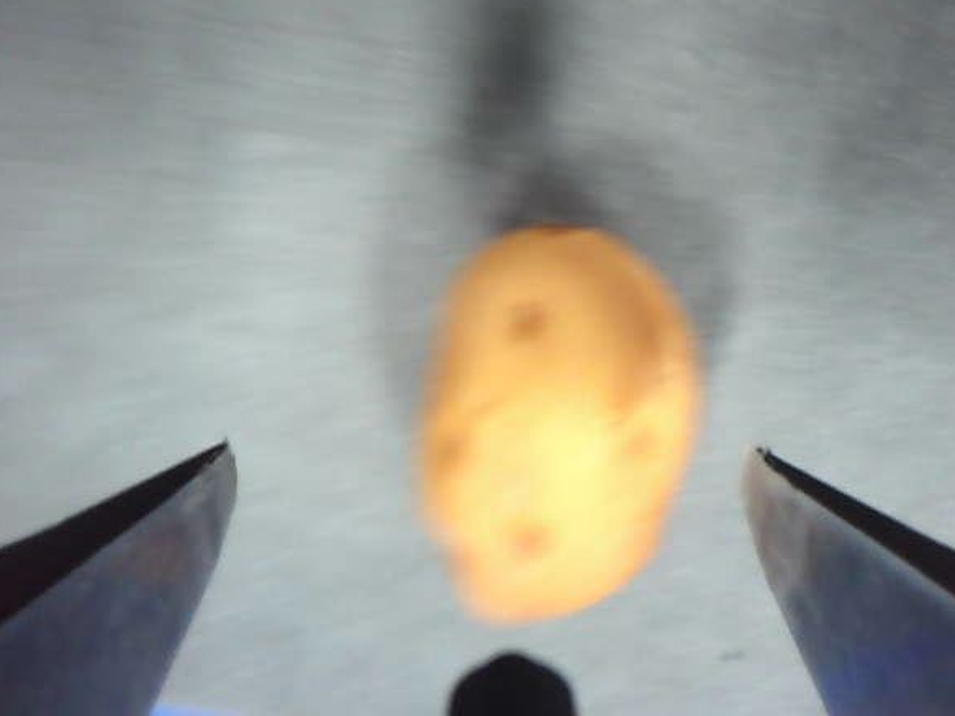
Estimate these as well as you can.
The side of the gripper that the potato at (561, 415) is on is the right.
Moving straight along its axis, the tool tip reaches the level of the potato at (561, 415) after 2.4 cm.
